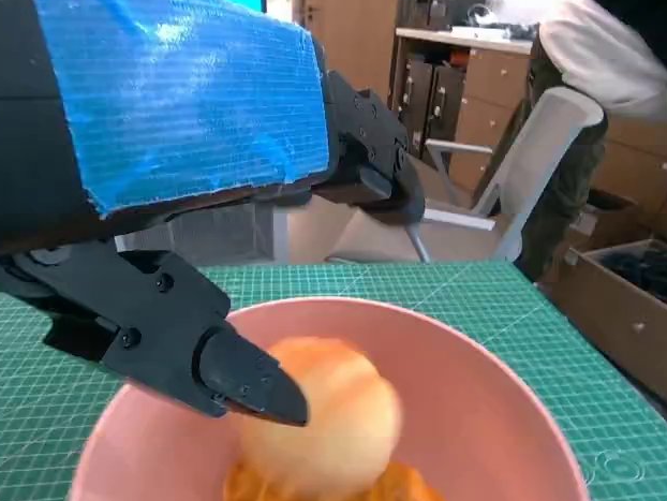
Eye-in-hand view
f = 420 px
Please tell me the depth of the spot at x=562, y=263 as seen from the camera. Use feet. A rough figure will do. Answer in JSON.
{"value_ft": 5}
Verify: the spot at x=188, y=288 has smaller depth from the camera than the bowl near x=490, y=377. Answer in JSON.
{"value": true}
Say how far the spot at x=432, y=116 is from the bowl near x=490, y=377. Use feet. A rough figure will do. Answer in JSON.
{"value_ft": 10}
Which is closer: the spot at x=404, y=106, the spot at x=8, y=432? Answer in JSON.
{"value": "spot at x=8, y=432"}
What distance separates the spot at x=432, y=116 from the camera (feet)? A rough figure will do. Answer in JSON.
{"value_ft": 10}
